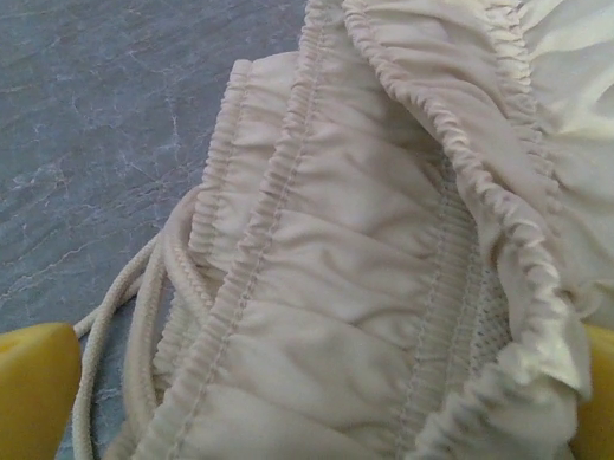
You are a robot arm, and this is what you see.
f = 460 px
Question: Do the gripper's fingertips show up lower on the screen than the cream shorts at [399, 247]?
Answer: Yes.

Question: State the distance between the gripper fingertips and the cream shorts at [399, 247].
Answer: About 2.8 cm.

